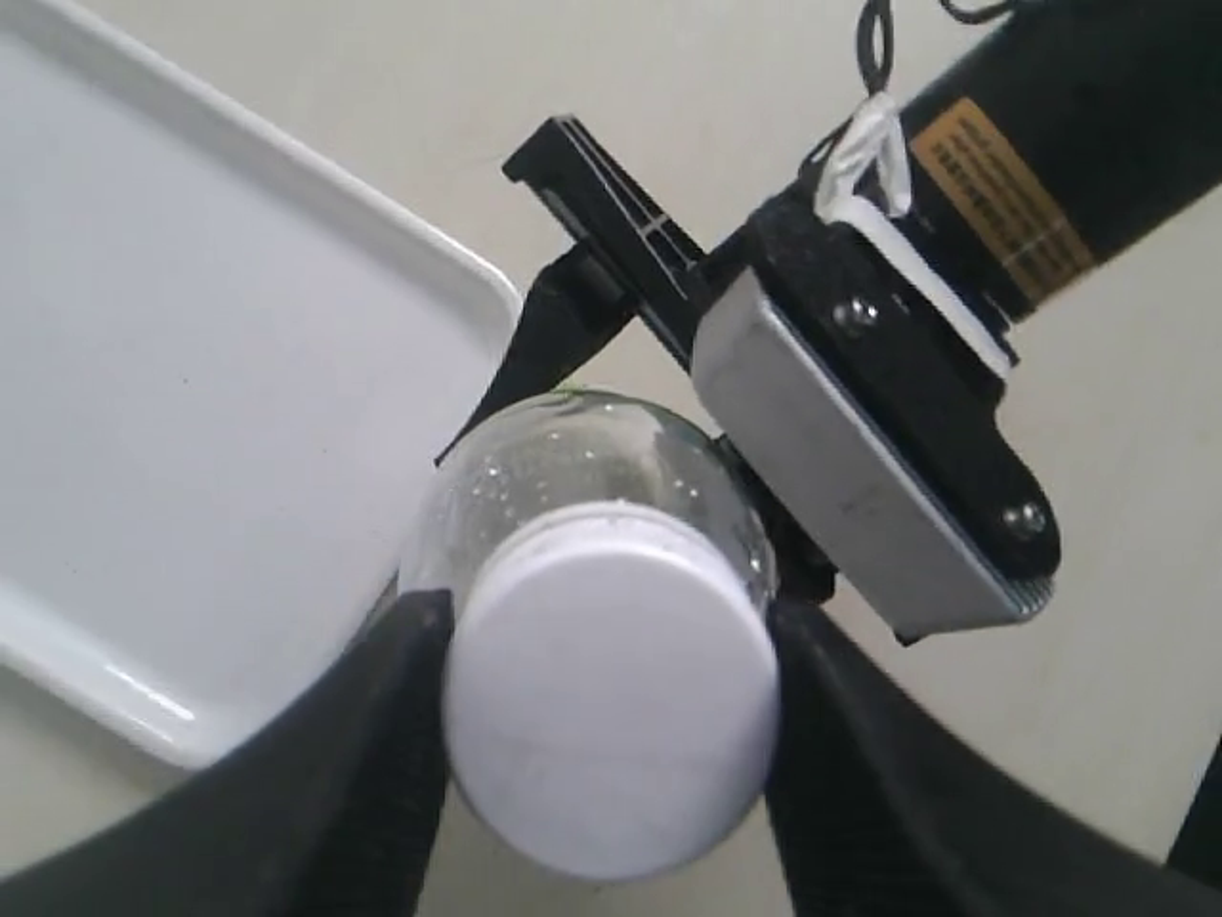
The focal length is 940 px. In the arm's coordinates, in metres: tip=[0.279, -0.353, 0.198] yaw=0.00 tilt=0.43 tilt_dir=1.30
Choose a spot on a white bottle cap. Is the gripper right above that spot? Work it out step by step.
White bottle cap: pixel (613, 707)
Spot straight below the gripper: (537, 536)
Error right in the picture ≈ -0.003 m
Error up in the picture ≈ 0.000 m
Picture right, in the arm's axes = (cos(yaw), sin(yaw)) = (cos(0.00), sin(0.00)) = (1.000, 0.000)
Picture up, in the arm's axes = (-sin(yaw), cos(yaw)) = (0.000, 1.000)
Move = error right × picture right + error up × picture up = -0.003 × (1.000, 0.000) + 0.000 × (0.000, 1.000) = (-0.003, 0.000) m
New position = tip + move = (0.279, -0.353) + (-0.003, 0.000) = (0.276, -0.353) m
Length of the move = √((-0.003)² + 0.000²) = 0.003 m
Lined up (within 0.02 m)? 0.003 < 0.02, so yes
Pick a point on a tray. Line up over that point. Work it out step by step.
Tray: pixel (191, 384)
Spot straight below the gripper: (537, 536)
Error right in the picture ≈ -0.119 m
Error up in the picture ≈ 0.053 m
Picture right, in the arm's axes = (cos(yaw), sin(yaw)) = (cos(0.00), sin(0.00)) = (1.000, 0.000)
Picture up, in the arm's axes = (-sin(yaw), cos(yaw)) = (0.000, 1.000)
Move = error right × picture right + error up × picture up = -0.119 × (1.000, 0.000) + 0.053 × (0.000, 1.000) = (-0.119, 0.053) m
New position = tip + move = (0.279, -0.353) + (-0.119, 0.053) = (0.160, -0.300) m
Length of the move = √((-0.119)² + 0.053²) = 0.130 m
Already lined up (within 0.02 m)? 0.130 ≥ 0.02, so no
